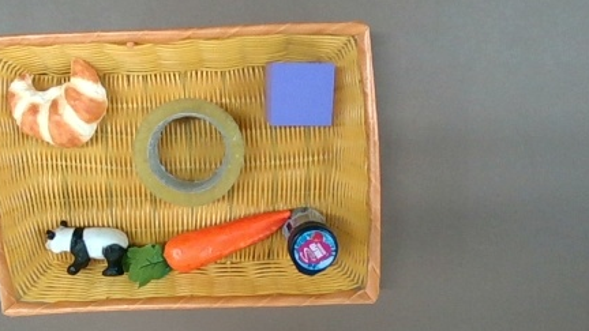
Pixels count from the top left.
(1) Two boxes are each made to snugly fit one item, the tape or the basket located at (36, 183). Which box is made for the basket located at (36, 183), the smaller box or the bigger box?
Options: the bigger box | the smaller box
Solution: the bigger box
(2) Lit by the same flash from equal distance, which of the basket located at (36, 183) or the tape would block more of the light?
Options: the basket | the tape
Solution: the basket
